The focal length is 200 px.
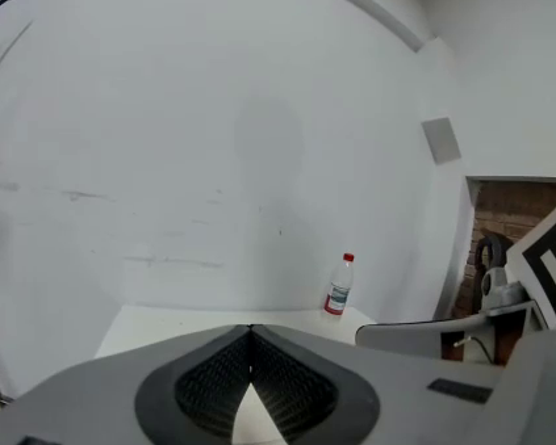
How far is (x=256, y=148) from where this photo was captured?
55.6 cm

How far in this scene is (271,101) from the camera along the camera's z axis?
1.831ft

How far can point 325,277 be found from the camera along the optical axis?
705 millimetres

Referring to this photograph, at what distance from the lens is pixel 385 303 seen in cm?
88.0

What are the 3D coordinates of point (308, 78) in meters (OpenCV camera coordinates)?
(0.116, -0.496, 0.600)

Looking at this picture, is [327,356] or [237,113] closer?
[327,356]

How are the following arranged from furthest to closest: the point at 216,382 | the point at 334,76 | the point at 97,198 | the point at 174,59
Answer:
the point at 334,76 > the point at 174,59 > the point at 97,198 > the point at 216,382

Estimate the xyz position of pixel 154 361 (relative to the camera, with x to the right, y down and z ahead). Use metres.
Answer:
(-0.045, 0.053, 0.056)

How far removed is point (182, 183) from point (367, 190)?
65.5cm

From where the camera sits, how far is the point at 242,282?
58.2cm

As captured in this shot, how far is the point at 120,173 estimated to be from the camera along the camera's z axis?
1.362ft

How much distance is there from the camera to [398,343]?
0.127 m

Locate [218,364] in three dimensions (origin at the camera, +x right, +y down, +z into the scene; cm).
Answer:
(-2.4, 6.1, 7.2)

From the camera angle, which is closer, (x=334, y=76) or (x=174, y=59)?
(x=174, y=59)

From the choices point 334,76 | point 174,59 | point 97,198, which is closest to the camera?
point 97,198

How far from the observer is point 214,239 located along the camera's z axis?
1.759ft

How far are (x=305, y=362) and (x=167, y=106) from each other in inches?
24.02

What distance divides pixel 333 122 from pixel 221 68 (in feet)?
1.339

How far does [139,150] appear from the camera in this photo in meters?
0.429

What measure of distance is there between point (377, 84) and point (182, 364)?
106.0cm

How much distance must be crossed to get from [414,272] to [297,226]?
77.9cm

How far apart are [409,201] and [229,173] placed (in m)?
0.829
